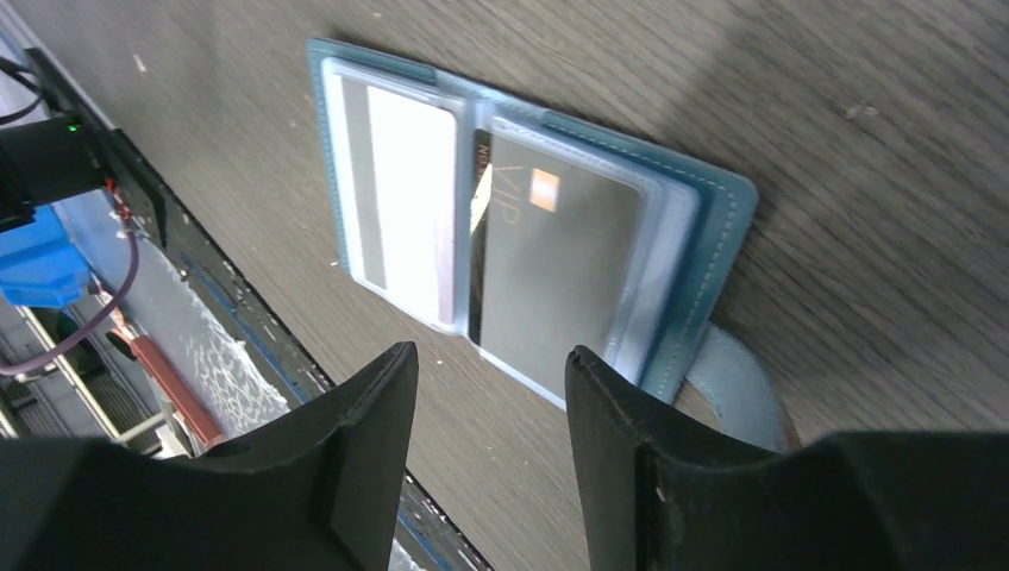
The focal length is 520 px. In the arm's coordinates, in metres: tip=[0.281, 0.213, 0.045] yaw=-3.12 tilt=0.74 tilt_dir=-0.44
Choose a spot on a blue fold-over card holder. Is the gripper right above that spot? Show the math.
Blue fold-over card holder: at (534, 228)
Where the gripper would land: (538, 315)
Offset right in the image: about -0.001 m
Offset up in the image: about 0.030 m
Image right, in the arm's axes = (cos(yaw), sin(yaw)) = (cos(-3.12), sin(-3.12)) = (-1.000, -0.022)
Image up, in the arm's axes = (-sin(yaw), cos(yaw)) = (0.022, -1.000)
Move = offset right * image right + offset up * image up = -0.001 * (-1.000, -0.022) + 0.030 * (0.022, -1.000) = (0.002, -0.030) m
New position = tip + move = (0.281, 0.213) + (0.002, -0.030) = (0.283, 0.183) m
Distance to move = sqrt(0.002^2 + (-0.030)^2) = 0.030 m
Lined up (within 0.02 m)? 0.030 >= 0.02, so no
